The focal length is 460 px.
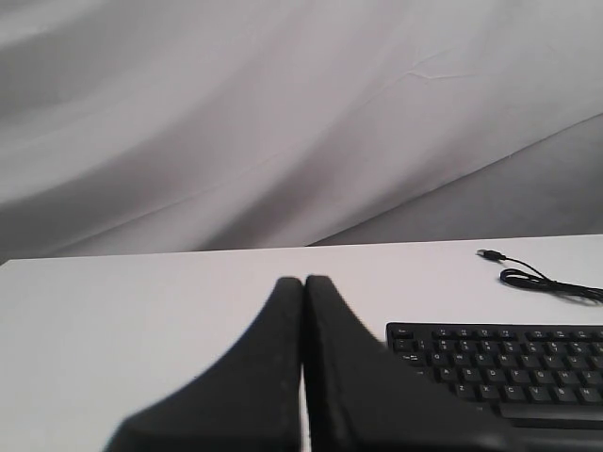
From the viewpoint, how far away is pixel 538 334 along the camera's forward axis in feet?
1.10

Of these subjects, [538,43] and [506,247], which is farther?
[538,43]

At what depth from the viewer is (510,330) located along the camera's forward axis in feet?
1.14

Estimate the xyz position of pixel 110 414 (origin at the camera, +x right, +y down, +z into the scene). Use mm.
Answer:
(-155, 172, 384)

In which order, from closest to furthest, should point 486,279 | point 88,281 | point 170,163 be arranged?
point 486,279, point 88,281, point 170,163

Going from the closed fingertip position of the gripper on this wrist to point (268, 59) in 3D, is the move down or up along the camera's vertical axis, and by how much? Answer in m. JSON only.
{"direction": "up", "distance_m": 0.228}

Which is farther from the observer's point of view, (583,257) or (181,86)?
(181,86)

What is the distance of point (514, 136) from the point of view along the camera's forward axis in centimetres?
65.8

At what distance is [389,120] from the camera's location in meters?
0.66

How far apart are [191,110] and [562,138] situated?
1.721 ft

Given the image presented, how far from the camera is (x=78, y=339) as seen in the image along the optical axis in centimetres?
48.5

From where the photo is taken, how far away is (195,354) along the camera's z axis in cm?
43.5

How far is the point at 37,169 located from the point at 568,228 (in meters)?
0.81

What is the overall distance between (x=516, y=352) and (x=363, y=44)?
1.402 feet

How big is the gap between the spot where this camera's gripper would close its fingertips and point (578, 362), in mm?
271

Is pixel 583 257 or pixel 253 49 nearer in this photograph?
pixel 583 257

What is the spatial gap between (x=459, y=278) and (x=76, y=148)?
58.6 cm

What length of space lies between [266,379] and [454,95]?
630mm

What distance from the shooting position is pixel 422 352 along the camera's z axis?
34.4cm

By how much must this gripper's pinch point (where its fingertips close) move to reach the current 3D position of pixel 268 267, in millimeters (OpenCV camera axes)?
(-39, 44, 440)

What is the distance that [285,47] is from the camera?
618mm

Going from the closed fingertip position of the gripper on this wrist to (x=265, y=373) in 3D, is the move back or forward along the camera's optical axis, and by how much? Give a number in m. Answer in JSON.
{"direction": "back", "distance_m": 0.050}

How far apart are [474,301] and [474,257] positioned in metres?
0.08

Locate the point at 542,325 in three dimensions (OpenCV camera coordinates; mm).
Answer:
(181, 90, 349)

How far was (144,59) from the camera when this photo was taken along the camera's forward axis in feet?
2.13

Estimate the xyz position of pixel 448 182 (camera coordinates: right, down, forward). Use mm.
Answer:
(222, -34, 698)

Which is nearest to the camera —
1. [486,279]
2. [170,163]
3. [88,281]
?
[486,279]
